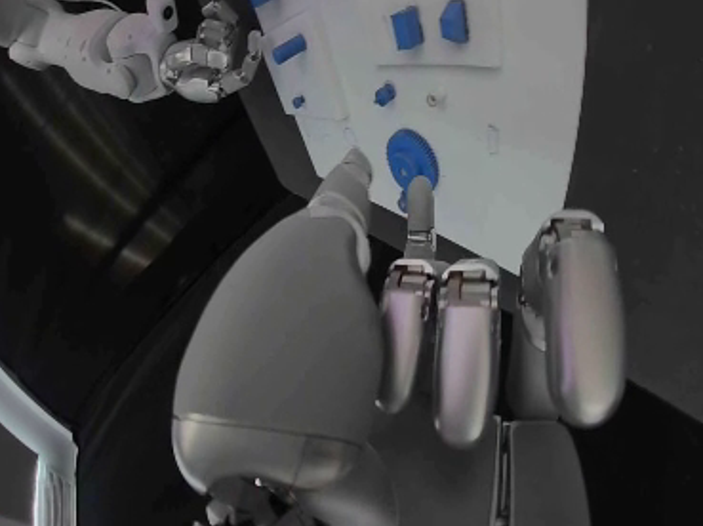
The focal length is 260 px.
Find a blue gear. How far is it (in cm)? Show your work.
Pixel: (412, 153)
Edges: (387, 159), (437, 159)
Apparent span = 437 - 387 = 50 px
Physical span: about 4.8 cm
Distance from the camera = focal length * physical span / apparent span = 260 * 4.8 / 50 = 25.0 cm
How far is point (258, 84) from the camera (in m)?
0.44
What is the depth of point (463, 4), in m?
0.13
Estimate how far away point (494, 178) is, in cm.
19.3
